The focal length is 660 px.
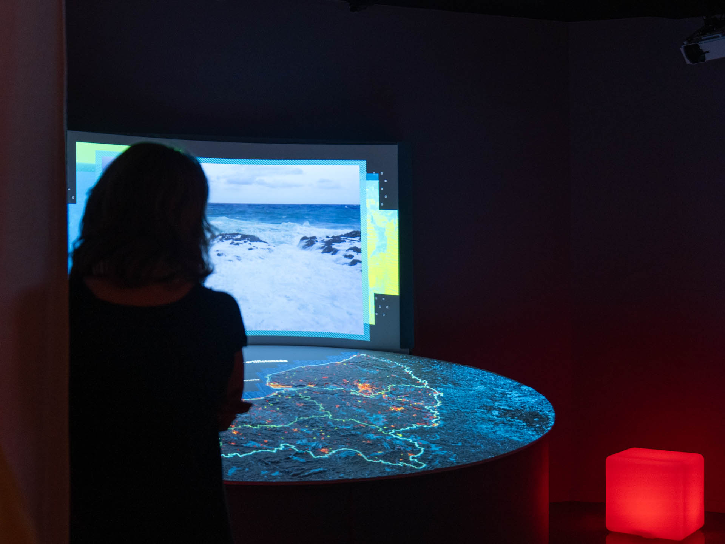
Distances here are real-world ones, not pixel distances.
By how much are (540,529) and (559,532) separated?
1.82 meters

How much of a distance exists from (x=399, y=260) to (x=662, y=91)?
1.95 metres

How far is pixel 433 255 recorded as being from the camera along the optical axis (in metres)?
4.01

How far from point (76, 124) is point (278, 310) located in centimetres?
145

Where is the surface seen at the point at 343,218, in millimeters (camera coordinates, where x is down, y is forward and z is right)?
(-307, 3799, -113)

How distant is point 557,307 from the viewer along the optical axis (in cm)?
420

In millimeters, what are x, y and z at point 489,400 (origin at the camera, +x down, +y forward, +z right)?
(487, 2492, 483)

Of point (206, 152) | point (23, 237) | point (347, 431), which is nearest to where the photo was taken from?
point (23, 237)

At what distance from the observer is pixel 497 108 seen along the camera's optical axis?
13.5ft

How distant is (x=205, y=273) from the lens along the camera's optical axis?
41.4 inches

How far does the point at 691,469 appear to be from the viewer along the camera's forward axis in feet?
11.2

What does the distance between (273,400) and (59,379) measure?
1.72 m

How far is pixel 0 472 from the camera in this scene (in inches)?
28.9

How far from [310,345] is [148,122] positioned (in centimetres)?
152

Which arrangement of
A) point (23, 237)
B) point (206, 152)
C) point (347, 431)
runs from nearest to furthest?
point (23, 237), point (347, 431), point (206, 152)

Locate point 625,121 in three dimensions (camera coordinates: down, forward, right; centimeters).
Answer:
(-94, 409, 164)

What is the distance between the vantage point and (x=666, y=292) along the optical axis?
4.02m

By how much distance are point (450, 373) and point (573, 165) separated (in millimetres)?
1890

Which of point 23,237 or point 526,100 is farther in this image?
point 526,100

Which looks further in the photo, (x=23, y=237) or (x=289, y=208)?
(x=289, y=208)

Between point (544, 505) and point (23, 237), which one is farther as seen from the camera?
point (544, 505)

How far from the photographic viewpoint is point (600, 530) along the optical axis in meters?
3.70

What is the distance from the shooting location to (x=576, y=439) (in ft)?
13.8
